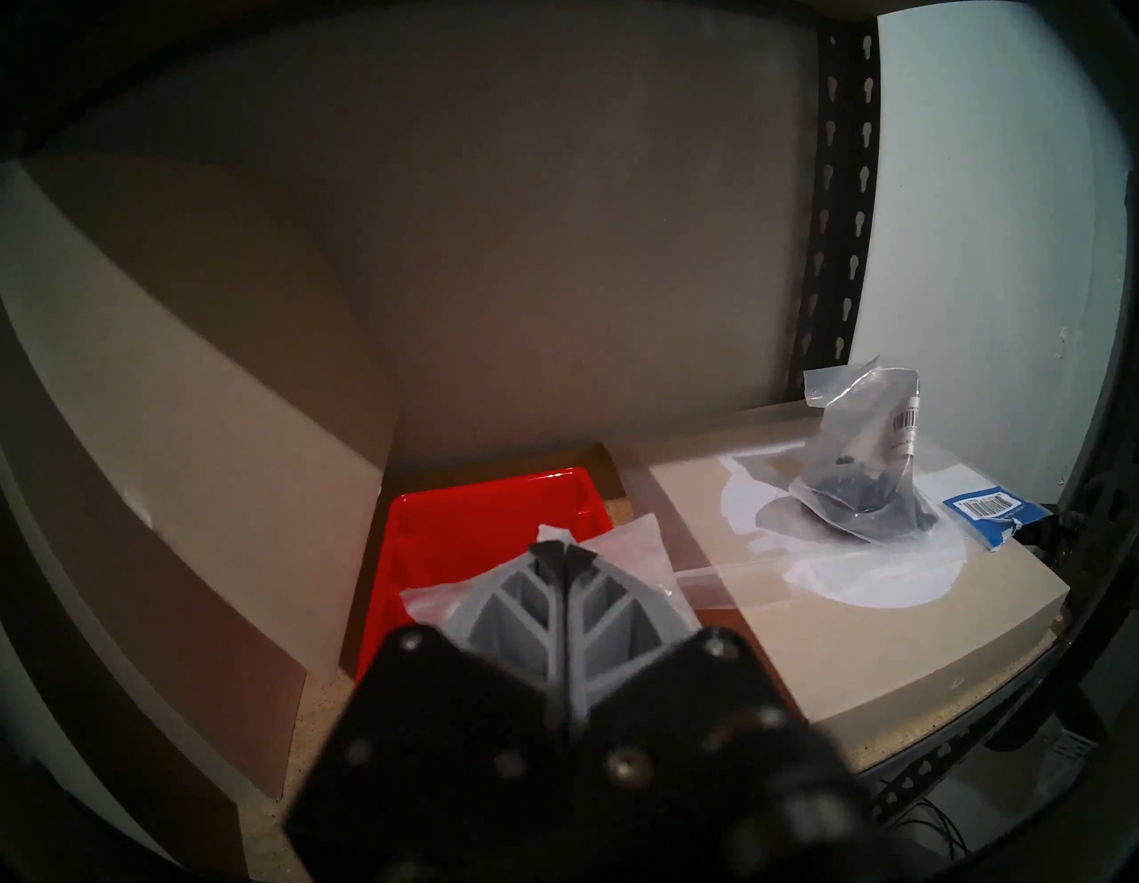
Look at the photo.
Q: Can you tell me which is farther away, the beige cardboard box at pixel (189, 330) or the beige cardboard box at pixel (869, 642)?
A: The beige cardboard box at pixel (869, 642), by depth.
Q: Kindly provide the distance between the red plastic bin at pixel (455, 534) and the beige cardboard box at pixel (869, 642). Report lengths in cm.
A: Close to 20 cm.
